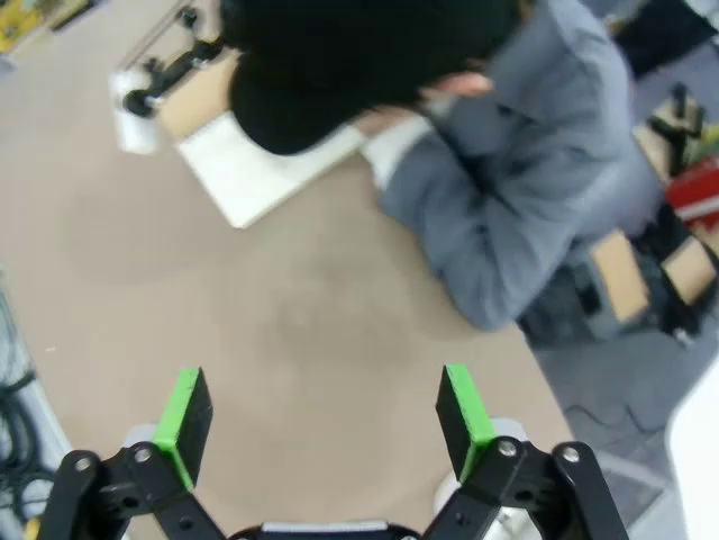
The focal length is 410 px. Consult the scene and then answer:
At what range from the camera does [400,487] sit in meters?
0.459

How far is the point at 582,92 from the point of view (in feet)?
1.038

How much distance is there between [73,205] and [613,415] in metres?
1.873

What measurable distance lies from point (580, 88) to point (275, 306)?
0.400 m

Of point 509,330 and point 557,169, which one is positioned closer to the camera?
point 557,169

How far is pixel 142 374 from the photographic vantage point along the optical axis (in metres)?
0.441

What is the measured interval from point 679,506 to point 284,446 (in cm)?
197.3

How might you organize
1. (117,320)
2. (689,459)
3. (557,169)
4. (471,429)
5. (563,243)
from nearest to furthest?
(471,429) → (557,169) → (563,243) → (117,320) → (689,459)

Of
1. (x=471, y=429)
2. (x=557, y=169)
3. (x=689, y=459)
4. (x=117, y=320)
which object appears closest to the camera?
(x=471, y=429)

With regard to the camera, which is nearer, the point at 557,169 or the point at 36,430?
the point at 557,169

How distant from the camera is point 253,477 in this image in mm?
443

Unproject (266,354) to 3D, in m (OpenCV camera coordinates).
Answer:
(-0.108, 0.088, 0.460)

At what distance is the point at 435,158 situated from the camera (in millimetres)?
458

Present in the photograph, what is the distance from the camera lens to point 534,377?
0.492 metres

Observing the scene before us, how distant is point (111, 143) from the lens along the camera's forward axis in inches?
18.18

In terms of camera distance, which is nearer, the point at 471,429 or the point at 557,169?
the point at 471,429

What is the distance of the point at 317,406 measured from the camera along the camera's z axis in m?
0.460

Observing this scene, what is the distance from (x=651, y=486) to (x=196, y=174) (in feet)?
7.254

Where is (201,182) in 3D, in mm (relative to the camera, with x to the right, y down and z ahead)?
(-196, -119, 471)

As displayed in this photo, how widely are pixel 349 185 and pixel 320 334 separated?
18.4 centimetres

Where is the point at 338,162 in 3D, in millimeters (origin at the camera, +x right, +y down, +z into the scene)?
(-26, -144, 493)

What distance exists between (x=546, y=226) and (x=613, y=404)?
4.851 feet

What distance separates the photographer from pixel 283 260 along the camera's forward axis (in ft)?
1.552
